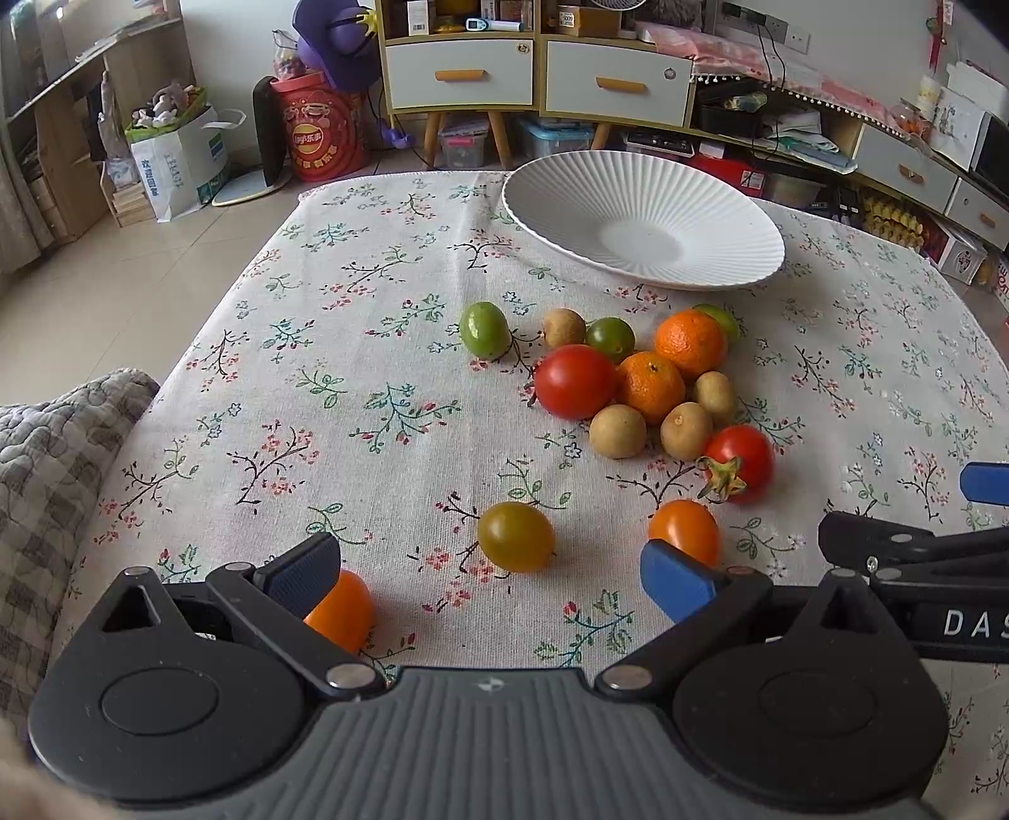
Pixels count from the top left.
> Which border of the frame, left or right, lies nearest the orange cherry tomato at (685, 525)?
right
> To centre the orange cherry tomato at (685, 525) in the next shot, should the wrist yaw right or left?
right
